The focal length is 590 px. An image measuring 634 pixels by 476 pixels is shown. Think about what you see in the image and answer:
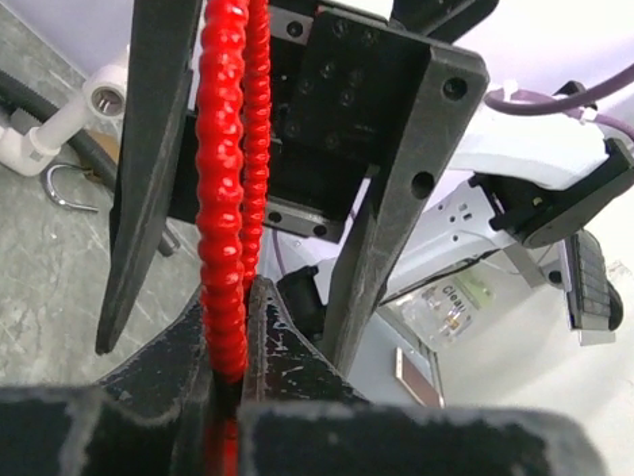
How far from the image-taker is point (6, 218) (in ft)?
1.698

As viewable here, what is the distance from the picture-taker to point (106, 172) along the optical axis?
623mm

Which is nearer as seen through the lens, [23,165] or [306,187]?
[306,187]

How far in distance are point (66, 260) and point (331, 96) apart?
436 mm

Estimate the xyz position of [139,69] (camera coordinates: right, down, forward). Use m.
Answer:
(-0.057, -0.054, 0.181)

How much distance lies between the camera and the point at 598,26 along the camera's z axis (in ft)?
2.512

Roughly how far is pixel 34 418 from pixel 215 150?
0.198ft

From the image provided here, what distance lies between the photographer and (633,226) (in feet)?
4.064

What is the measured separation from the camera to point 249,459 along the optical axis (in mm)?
32

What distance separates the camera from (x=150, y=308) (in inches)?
24.39

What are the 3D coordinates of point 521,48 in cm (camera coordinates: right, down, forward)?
(26.7, -25.1, 78.1)

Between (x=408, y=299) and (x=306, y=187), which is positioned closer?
(x=306, y=187)

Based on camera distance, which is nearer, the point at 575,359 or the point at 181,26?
the point at 181,26

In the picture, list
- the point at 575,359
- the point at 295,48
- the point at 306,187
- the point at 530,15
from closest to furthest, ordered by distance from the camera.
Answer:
the point at 295,48, the point at 306,187, the point at 530,15, the point at 575,359

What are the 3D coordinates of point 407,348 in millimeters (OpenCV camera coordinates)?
(167, 206, 1124)

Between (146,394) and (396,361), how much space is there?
1.006 meters

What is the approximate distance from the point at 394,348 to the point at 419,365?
0.270 feet

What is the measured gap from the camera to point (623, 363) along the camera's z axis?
1.571 m

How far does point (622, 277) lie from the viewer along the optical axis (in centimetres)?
135.1

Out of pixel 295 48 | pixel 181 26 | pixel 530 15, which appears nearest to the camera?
pixel 181 26

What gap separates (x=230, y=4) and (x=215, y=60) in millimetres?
11

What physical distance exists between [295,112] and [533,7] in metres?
0.653

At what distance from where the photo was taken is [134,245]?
0.575ft
